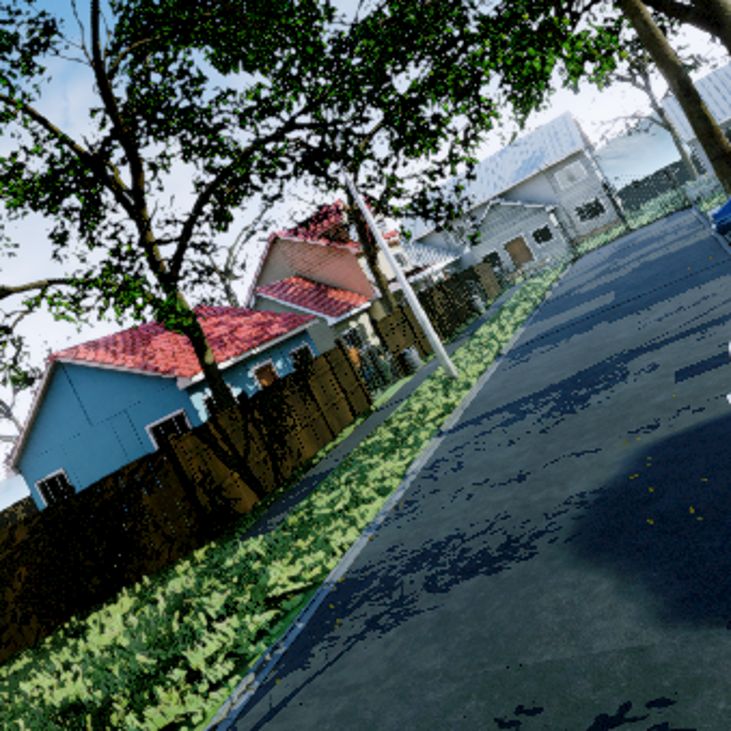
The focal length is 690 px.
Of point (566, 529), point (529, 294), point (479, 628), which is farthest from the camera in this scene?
point (529, 294)

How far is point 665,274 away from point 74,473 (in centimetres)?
2238

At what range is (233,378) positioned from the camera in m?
26.4

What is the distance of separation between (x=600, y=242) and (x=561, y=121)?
15.0 m

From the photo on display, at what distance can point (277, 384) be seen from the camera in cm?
2018

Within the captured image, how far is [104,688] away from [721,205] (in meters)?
22.1

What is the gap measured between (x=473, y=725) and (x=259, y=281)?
37.8 meters

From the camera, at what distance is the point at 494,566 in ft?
27.9

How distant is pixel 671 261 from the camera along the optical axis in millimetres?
24793

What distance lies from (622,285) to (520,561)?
18.7 meters

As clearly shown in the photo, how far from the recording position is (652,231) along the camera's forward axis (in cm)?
3844

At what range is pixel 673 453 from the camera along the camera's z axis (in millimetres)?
9304

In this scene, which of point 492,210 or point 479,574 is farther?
point 492,210

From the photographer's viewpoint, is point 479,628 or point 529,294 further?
point 529,294

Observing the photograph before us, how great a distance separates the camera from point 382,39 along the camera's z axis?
599 inches

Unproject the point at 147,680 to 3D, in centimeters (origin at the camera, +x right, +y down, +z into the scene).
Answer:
(-312, 439, 982)

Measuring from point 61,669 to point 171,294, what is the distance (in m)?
6.84

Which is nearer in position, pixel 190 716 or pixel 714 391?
pixel 190 716

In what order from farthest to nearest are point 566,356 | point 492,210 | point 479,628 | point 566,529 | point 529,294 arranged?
point 492,210 → point 529,294 → point 566,356 → point 566,529 → point 479,628

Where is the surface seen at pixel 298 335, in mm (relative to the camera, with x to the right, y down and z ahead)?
(-3242, -1499, 31891)

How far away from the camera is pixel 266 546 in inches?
504

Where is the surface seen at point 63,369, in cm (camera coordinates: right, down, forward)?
(-1184, 15, 2564)

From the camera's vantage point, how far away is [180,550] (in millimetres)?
15484
